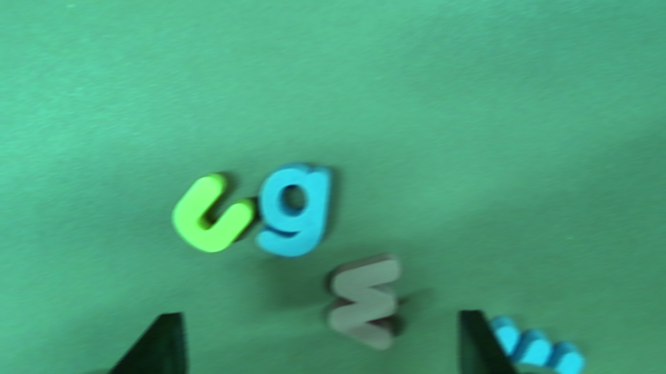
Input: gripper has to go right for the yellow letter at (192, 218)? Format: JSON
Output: {"result": false}
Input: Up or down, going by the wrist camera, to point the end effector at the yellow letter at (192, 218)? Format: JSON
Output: {"result": "up"}
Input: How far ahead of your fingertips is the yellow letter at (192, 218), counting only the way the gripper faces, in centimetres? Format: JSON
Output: {"result_cm": 0.6}
